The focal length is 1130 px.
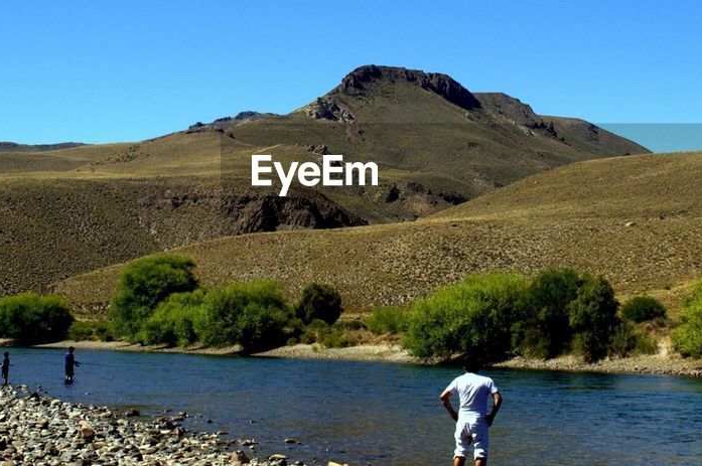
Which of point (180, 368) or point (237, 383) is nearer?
point (237, 383)

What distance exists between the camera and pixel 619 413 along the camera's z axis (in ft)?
121

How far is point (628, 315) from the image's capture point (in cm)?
6786

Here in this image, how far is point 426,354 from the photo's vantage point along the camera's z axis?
69498 mm

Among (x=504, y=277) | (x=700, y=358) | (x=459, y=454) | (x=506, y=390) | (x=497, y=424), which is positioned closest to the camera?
(x=459, y=454)

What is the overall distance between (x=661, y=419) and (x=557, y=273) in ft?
117

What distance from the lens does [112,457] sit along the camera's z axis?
24739mm

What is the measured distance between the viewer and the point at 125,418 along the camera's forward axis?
115 feet

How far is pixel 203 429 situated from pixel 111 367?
1396 inches

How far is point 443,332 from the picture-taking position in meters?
68.4

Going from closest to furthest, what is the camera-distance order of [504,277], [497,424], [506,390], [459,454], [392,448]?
1. [459,454]
2. [392,448]
3. [497,424]
4. [506,390]
5. [504,277]

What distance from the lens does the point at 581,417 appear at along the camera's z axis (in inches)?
1406

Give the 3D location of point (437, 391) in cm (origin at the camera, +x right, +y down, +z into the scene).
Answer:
(364, 660, 4737)

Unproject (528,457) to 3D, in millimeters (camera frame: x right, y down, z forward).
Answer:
(4089, 5164, 26062)

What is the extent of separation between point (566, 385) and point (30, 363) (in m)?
35.1

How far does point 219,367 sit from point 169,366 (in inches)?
123

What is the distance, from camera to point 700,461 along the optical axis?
25394 millimetres

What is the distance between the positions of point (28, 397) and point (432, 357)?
3191 centimetres

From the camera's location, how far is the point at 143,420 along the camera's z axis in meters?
34.7

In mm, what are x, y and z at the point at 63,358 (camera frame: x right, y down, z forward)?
(-19722, 8630, 79523)

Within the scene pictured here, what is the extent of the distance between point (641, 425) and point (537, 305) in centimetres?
3527

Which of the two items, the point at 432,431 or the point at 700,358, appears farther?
the point at 700,358

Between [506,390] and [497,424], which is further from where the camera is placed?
[506,390]
